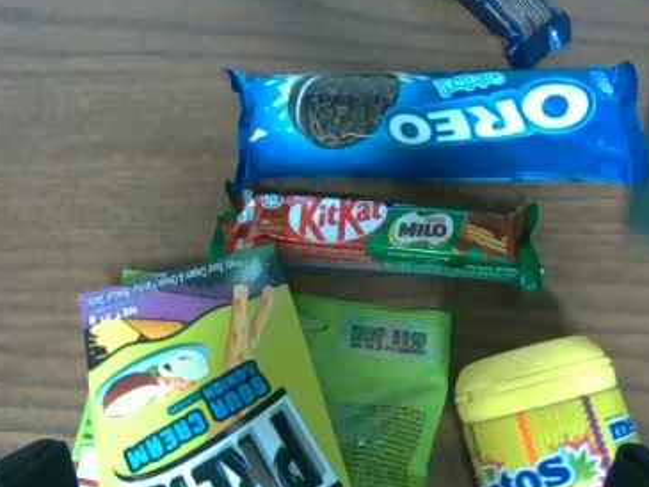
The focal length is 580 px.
Is the green packet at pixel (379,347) right of the claw?
Answer: Yes
Does the gripper's pointing line miss the KitKat bar by more than 4.7cm?
Answer: No
Does the gripper undershoot the KitKat bar with its fingertips when it advances 20cm in its pointing direction?
Answer: No
Does a forward translation of 20cm leave the gripper's fingertips short of the point level with the green packet?
Answer: No
In this photo, would you say the green packet is down or up from the KitKat bar?
Answer: Down
